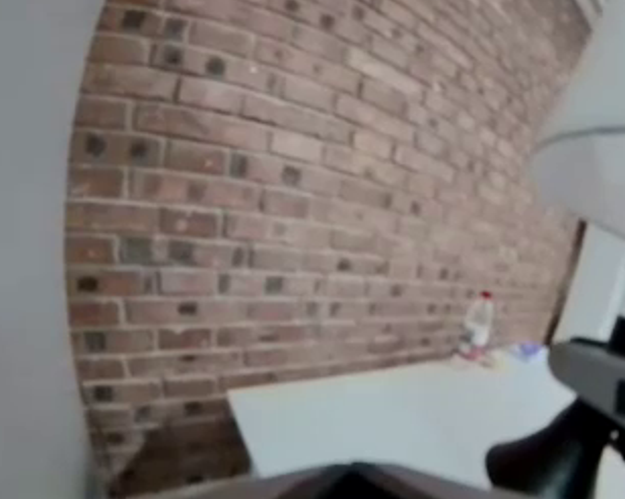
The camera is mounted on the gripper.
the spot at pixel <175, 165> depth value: 53.6 centimetres
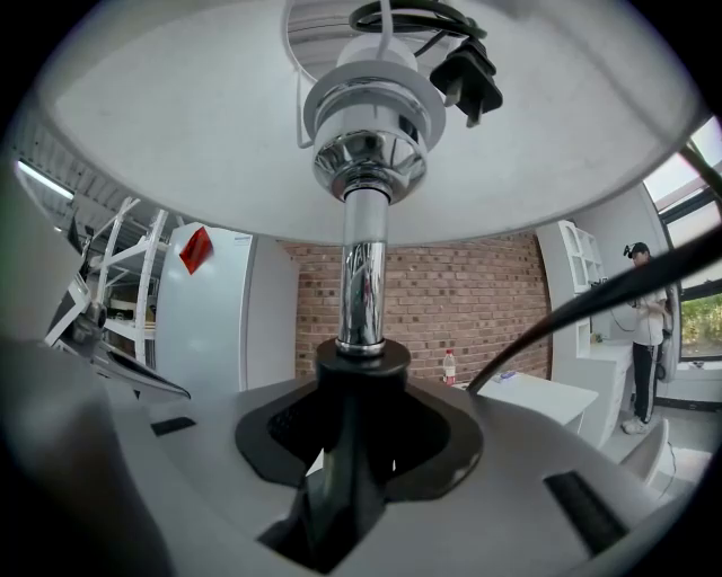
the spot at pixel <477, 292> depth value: 108.9 centimetres
